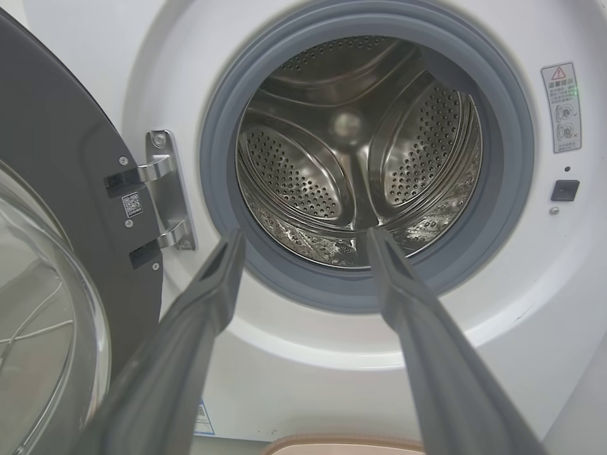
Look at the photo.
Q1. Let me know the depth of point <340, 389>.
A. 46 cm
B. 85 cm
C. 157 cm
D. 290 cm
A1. A

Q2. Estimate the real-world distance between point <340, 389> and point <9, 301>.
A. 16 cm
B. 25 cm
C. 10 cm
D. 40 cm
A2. D

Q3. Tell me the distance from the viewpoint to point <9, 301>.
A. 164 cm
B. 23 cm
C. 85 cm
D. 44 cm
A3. B

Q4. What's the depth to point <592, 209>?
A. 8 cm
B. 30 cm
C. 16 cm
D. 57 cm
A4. B

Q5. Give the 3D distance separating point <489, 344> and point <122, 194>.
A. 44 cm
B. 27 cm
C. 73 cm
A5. A

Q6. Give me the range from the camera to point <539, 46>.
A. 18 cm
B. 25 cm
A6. B

